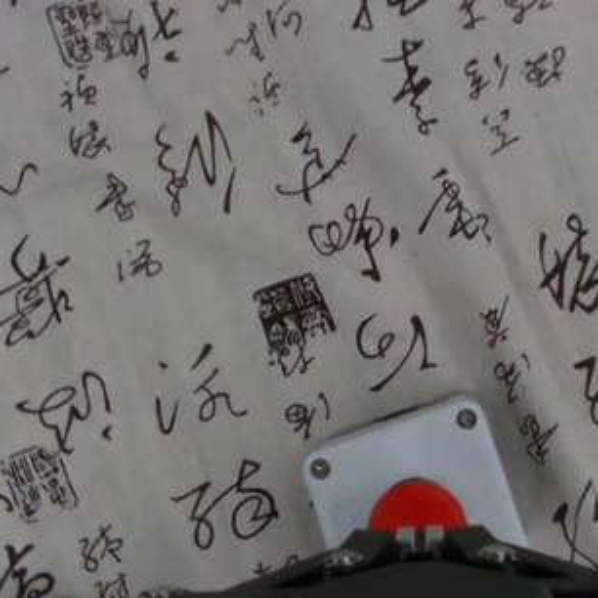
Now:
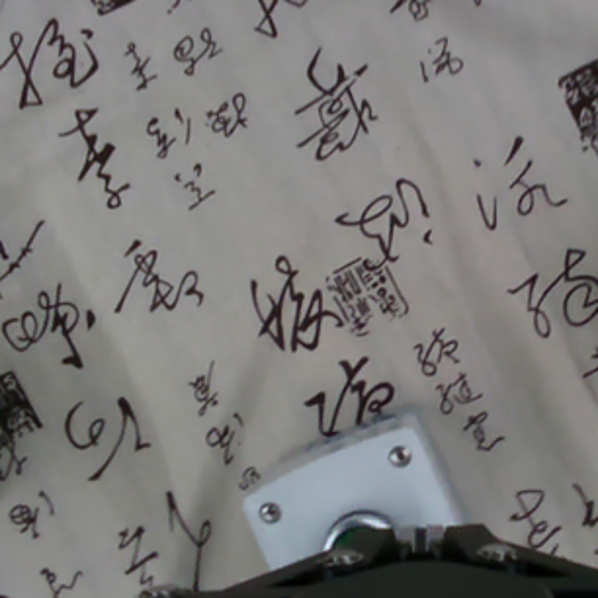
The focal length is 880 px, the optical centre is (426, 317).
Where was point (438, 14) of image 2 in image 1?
[142, 218]
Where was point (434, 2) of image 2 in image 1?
[138, 206]
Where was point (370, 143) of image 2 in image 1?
[62, 333]
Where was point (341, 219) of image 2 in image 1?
[23, 404]
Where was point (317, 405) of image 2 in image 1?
out of view
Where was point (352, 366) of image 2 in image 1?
[18, 548]
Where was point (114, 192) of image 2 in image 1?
out of view
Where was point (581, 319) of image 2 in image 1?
[247, 530]
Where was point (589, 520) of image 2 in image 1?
out of view
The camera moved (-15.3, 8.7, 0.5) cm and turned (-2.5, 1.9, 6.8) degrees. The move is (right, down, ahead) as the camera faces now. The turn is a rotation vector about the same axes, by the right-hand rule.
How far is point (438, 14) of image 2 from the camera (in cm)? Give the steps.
Same point in image 1: (142, 218)
Lens distortion: small
Without the rotation = (142, 218) rotated by (2.5, -1.9, -6.8) degrees = (96, 214)
Disparity in x = 96 - 438 = -342 px
Pixels from centre = 96 - 426 = -330 px
Depth = (focal length · move right - pixels from centre · move ahead) / disparity = (880 · (-15.3) - (-330) · 0.5) / (-342) = (-13464 - (-165)) / (-342) = -13299 / (-342) = 38.9 cm
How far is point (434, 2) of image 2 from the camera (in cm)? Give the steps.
Same point in image 1: (138, 206)
Lens distortion: small
Without the rotation = (138, 206) rotated by (2.5, -1.9, -6.8) degrees = (90, 203)
Disparity in x = 90 - 434 = -344 px
Pixels from centre = 90 - 426 = -336 px
Depth = (focal length · move right - pixels from centre · move ahead) / disparity = (880 · (-15.3) - (-336) · 0.5) / (-344) = (-13464 - (-168)) / (-344) = -13296 / (-344) = 38.7 cm
